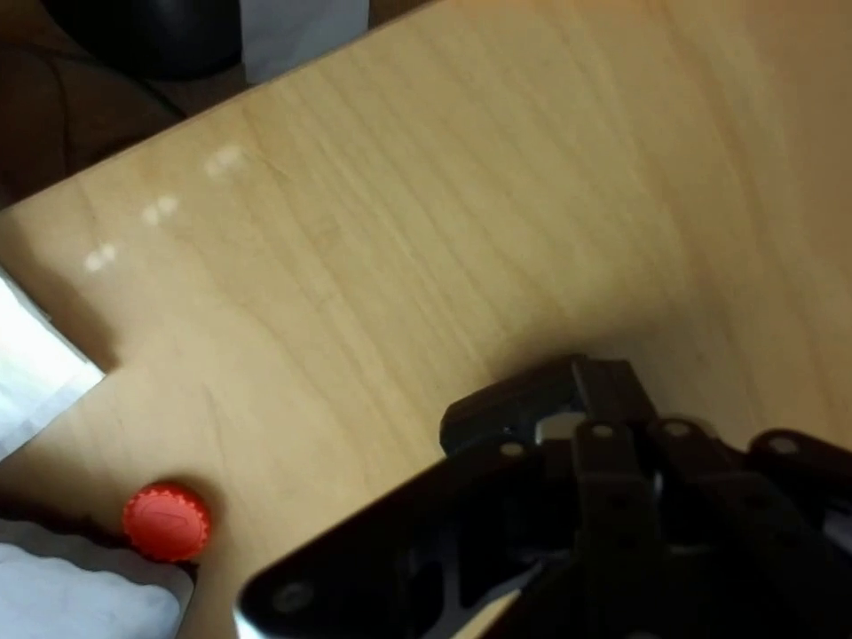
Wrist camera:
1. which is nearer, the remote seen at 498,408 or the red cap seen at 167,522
The remote.
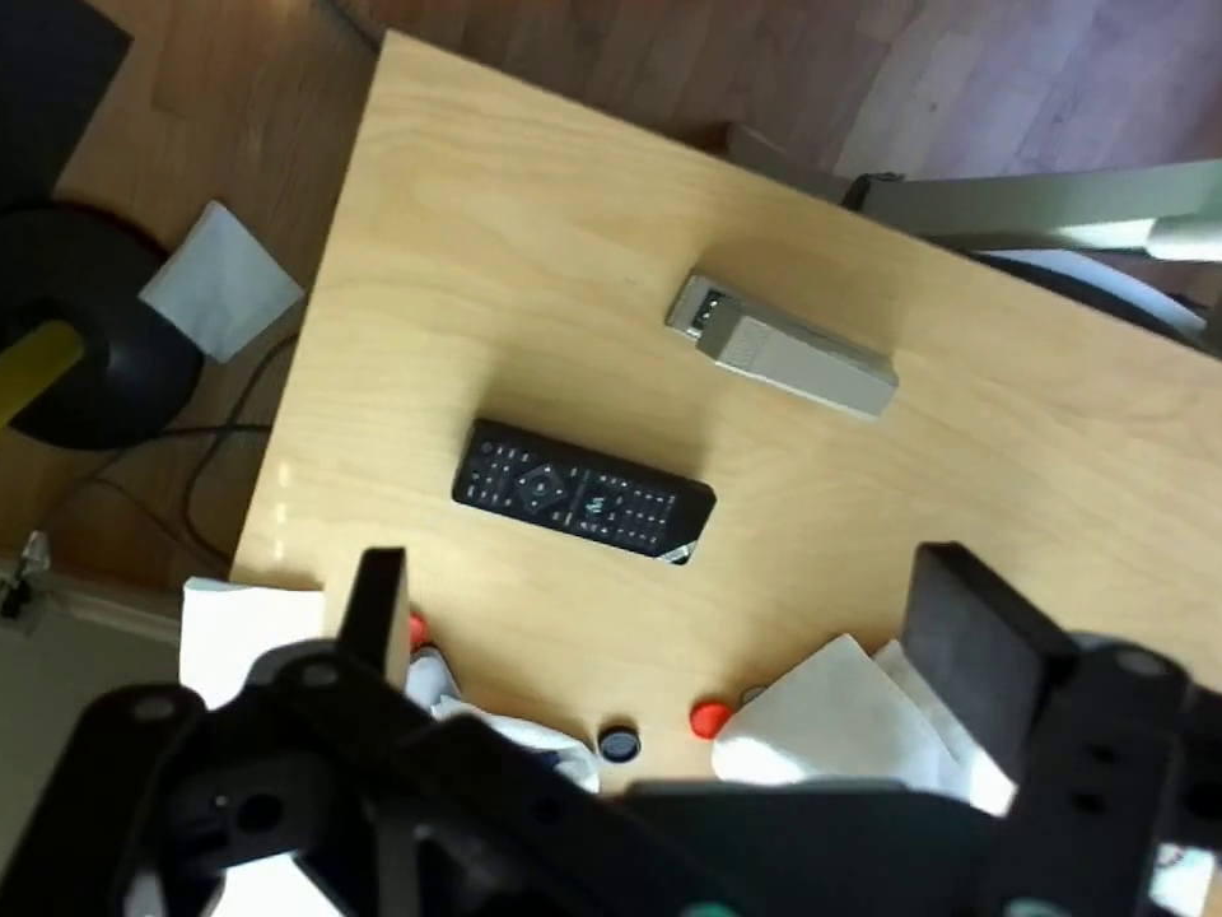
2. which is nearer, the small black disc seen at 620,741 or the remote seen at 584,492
The remote.
